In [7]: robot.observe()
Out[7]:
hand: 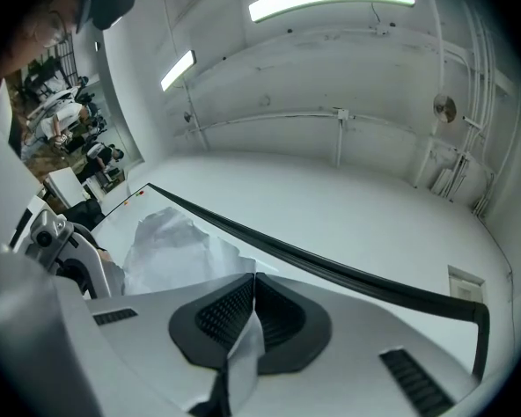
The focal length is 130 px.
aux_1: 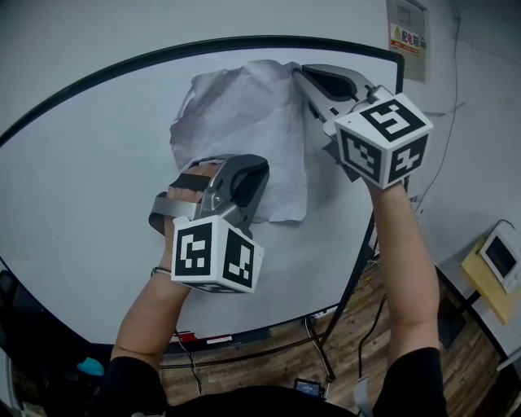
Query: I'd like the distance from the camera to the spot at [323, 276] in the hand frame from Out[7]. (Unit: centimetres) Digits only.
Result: 11.1
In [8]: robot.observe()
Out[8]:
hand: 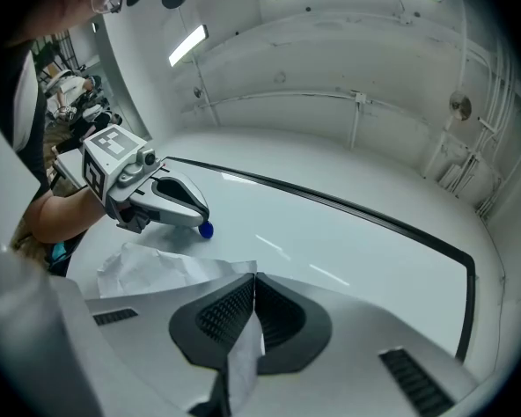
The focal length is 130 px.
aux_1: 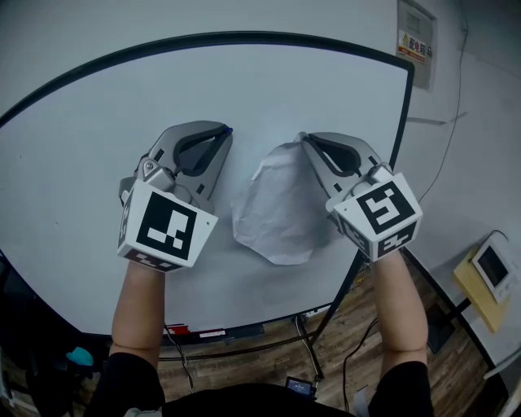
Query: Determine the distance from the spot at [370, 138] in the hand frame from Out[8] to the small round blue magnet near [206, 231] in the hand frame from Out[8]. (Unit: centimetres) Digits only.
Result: 155.2
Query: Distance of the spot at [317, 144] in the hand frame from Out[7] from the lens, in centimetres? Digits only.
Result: 123.9
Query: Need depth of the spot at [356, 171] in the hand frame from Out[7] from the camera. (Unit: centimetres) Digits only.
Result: 105.0
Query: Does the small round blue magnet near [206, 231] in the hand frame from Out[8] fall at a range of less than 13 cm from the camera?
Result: No
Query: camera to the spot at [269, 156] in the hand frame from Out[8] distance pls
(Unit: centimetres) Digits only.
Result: 117.2
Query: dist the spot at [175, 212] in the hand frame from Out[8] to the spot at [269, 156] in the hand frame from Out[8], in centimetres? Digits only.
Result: 113.8
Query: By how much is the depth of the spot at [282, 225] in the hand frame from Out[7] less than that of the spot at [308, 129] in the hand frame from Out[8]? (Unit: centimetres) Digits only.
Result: 58.8
